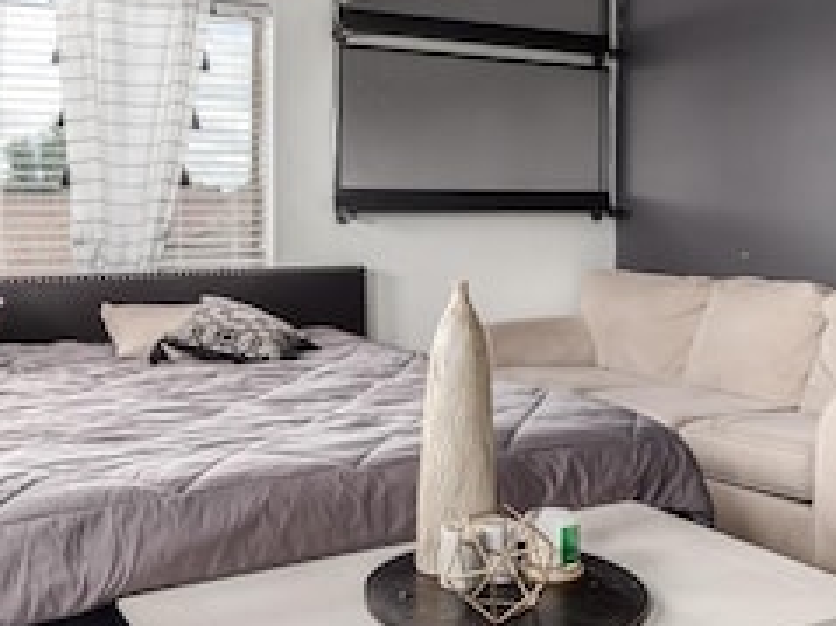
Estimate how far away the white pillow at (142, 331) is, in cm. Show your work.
Edge pixels: (100, 308), (196, 308)
True size ≈ 33.1 cm
Size in the image = 196 − 100 = 96 px
Focal length ≈ 1060 px
Distance from the camera = focal length × true size / size in the image = 1060 × 33.1 / 96 = 365.5 cm
